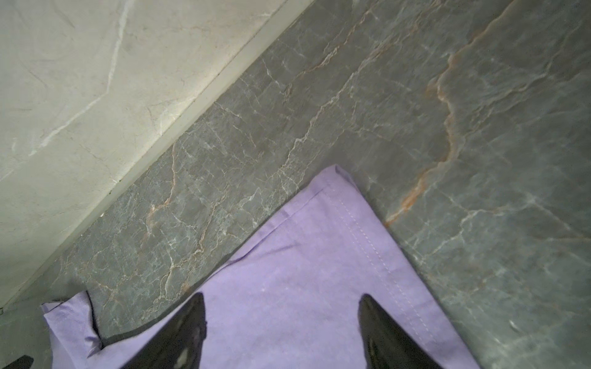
farther-by pixel (x=237, y=87) vs pixel (x=394, y=61): 5.2 centimeters
measured depth of pixel (x=169, y=311): 22.9 centimeters
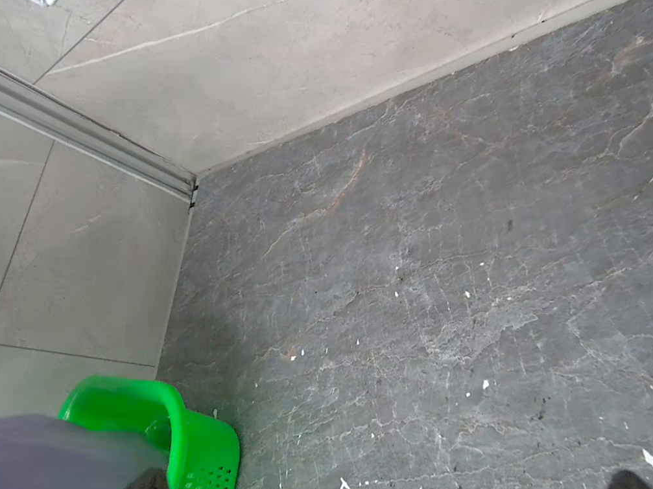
farther-by pixel (x=280, y=393) vs pixel (x=324, y=477): 6.8 centimeters
measured depth of pixel (x=174, y=255): 72.8 centimeters
